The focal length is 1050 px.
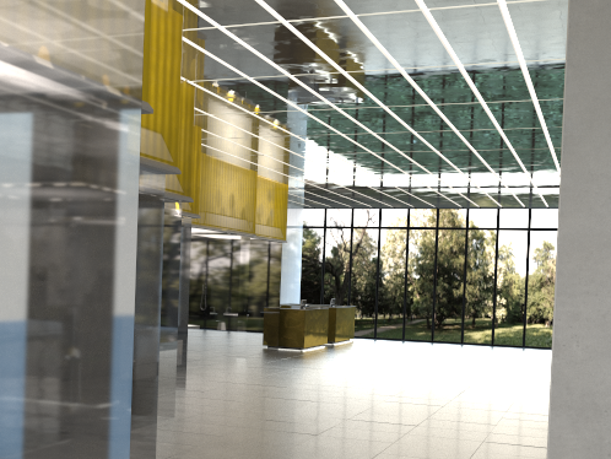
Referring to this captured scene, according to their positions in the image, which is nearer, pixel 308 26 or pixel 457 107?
pixel 308 26

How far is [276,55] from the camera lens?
16460 mm

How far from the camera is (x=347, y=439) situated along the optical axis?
56.9ft

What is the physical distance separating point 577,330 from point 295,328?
2994 centimetres

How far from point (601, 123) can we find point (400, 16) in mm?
5370

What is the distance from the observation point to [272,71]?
58.0ft

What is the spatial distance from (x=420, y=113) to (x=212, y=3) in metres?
9.51

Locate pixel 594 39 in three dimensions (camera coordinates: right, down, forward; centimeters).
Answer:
(220, -148, 936)

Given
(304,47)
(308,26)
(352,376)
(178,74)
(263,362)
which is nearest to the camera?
(178,74)

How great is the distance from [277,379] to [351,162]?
23.6ft

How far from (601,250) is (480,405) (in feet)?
49.2

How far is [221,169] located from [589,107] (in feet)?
71.0

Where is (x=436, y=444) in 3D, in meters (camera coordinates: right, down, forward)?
(1.99, 3.43, 17.48)

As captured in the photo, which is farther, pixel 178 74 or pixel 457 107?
pixel 457 107

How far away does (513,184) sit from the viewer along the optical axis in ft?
123

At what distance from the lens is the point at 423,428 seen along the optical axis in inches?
761

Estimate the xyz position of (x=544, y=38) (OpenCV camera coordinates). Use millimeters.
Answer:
(3068, -2529, 15676)

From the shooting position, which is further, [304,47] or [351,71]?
[351,71]

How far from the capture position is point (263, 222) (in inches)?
1408

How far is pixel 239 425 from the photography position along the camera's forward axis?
18.2 meters

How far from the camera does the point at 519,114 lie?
73.5ft

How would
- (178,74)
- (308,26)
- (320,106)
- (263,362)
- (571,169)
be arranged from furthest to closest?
(263,362) > (320,106) > (308,26) > (178,74) > (571,169)

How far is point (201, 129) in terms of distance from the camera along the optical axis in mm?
24545
